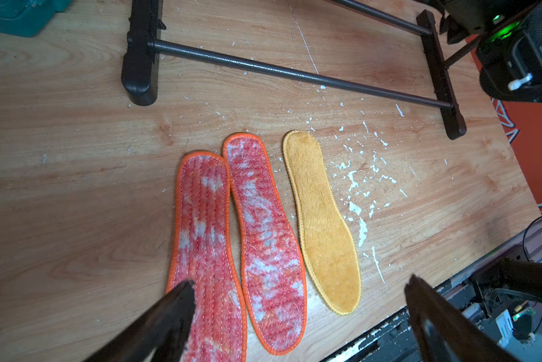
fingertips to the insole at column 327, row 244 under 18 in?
yes
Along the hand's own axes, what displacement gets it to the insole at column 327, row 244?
right: 1.8 in, down: 4.5 in and forward: 5.6 in
